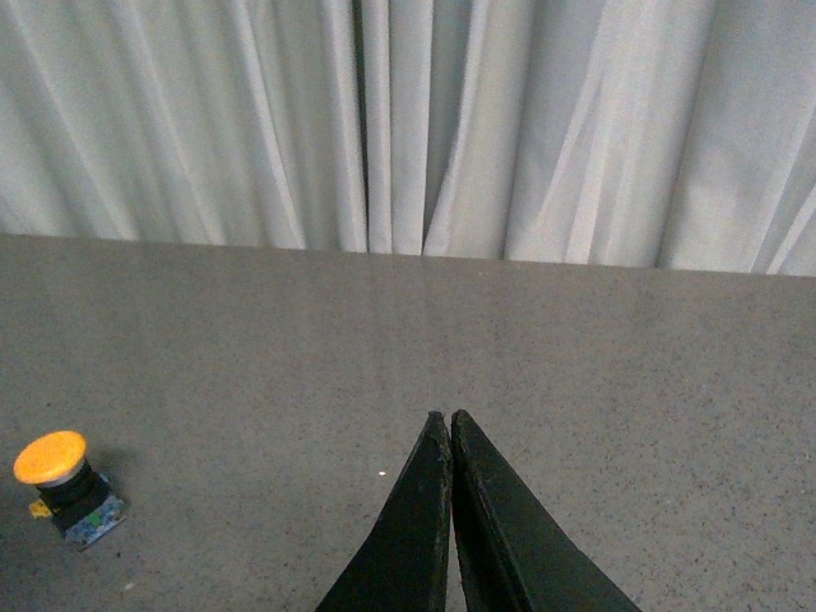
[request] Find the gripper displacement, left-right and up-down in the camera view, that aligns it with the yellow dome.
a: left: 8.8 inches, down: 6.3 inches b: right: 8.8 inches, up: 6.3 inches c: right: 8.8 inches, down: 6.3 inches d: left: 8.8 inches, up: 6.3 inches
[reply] a
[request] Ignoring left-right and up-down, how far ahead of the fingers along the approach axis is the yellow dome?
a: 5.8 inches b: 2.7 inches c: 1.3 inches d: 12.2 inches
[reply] a
